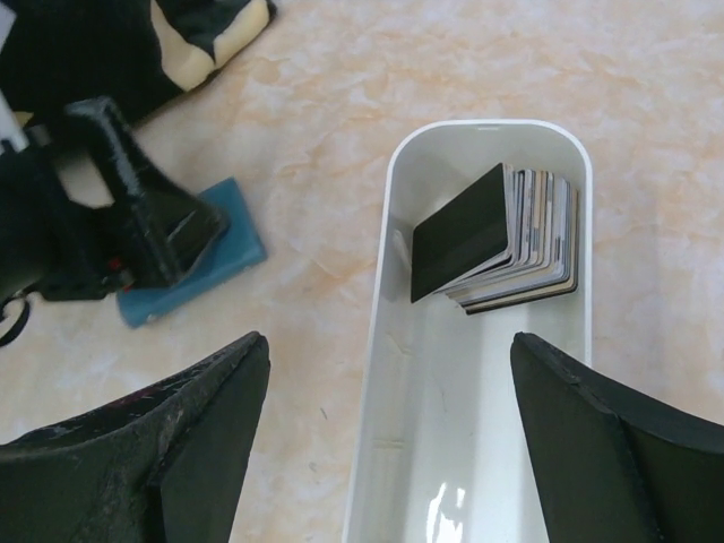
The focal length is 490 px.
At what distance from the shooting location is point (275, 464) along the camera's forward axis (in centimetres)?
30.1

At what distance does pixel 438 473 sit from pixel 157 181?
226 mm

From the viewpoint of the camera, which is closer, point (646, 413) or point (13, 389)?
point (646, 413)

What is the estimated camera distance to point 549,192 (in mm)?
247

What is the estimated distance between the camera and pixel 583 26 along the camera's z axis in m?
0.355

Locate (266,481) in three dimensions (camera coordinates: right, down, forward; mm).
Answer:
(-57, 126, 299)

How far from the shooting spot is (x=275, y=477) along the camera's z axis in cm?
29.8

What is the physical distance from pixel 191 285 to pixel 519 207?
0.217m

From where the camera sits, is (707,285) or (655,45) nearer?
(707,285)

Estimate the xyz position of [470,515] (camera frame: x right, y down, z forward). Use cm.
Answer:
(6.0, 13.4, 26.3)

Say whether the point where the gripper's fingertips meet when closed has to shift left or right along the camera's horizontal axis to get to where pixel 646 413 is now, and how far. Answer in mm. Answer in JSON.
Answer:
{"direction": "right", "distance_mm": 40}

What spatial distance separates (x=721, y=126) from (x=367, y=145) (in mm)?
242

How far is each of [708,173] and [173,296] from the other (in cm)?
35.6

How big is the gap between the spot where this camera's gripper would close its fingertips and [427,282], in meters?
0.142

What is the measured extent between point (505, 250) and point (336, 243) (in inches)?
5.41

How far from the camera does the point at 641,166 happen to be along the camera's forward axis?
306 mm

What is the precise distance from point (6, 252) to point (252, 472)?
0.175 meters

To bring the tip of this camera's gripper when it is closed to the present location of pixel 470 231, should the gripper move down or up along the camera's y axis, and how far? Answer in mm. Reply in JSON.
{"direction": "up", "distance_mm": 43}

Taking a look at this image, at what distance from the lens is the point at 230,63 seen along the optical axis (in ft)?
1.410

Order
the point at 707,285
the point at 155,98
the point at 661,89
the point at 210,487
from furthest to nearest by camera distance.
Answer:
the point at 155,98, the point at 661,89, the point at 707,285, the point at 210,487

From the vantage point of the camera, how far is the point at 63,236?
258 millimetres

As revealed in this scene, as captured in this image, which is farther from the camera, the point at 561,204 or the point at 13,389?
the point at 13,389

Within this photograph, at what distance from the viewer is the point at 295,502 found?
290 mm

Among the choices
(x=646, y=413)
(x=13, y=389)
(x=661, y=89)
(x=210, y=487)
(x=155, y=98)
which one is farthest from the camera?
(x=155, y=98)

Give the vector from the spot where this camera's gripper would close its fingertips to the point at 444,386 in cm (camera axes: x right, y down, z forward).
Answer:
(4.0, 4.8, 14.2)

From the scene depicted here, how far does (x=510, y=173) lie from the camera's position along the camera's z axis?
0.833 feet

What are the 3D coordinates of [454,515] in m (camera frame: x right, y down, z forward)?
(0.051, 0.135, 0.265)
